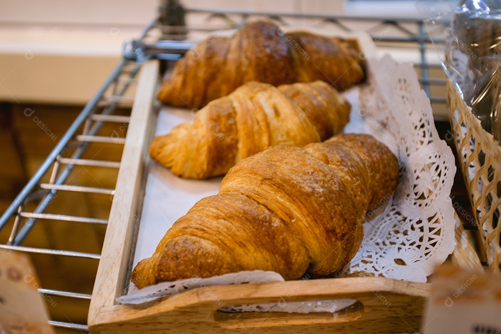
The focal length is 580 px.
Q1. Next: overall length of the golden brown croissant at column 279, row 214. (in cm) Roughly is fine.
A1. 16 cm.

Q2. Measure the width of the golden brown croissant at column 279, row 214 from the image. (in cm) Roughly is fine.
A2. 7 cm.

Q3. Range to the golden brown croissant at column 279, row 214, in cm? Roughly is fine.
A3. 32 cm.

